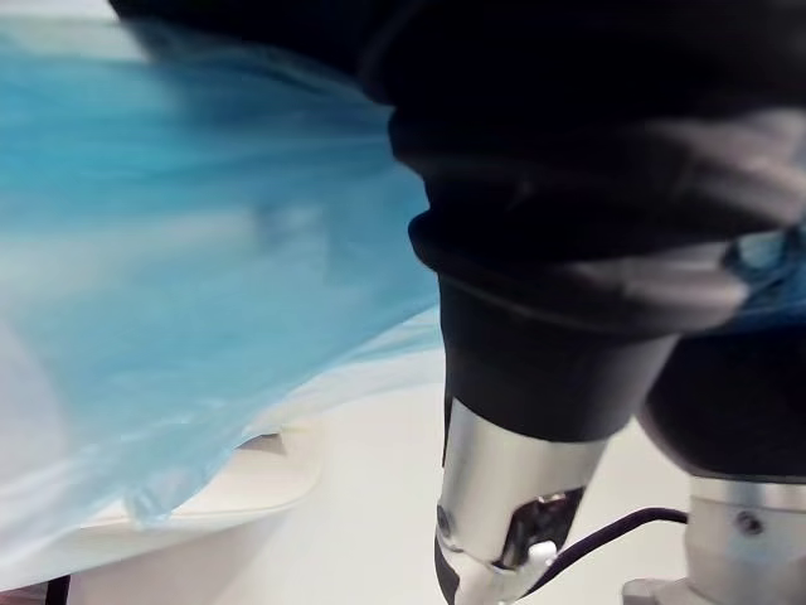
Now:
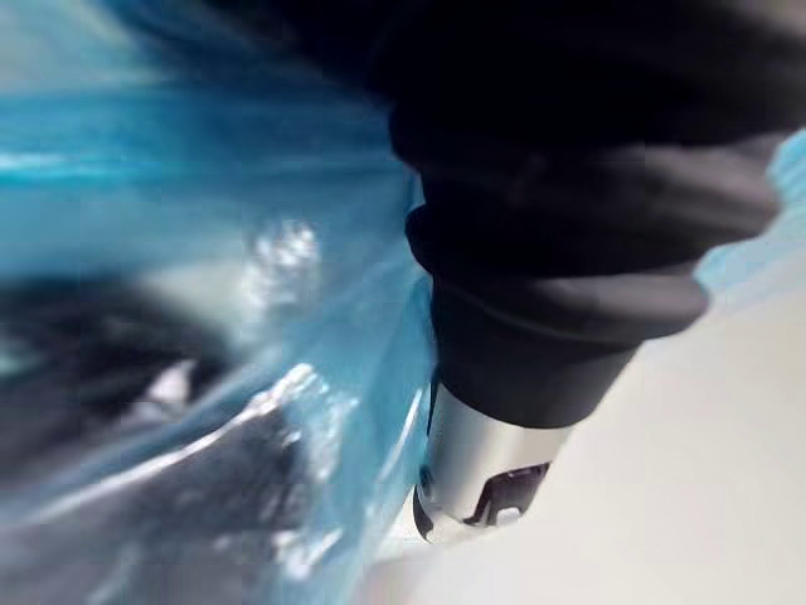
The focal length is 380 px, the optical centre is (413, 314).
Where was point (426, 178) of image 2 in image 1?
on the gripper
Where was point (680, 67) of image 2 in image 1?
on the gripper
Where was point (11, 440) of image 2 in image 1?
out of view
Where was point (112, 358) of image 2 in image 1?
out of view
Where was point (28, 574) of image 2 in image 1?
out of view
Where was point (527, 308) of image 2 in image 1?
on the gripper
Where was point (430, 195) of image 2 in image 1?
on the gripper
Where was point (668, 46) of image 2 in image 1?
on the gripper
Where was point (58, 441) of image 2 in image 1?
out of view
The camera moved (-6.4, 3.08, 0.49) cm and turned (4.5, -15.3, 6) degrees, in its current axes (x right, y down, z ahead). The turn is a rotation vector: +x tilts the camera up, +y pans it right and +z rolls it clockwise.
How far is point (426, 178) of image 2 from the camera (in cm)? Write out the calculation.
In image 1: it moves with the camera, so can't triangulate
Estimated depth ~ 8.1 cm
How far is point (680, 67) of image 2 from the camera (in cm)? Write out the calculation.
In image 1: it moves with the camera, so can't triangulate
Estimated depth ~ 7.0 cm
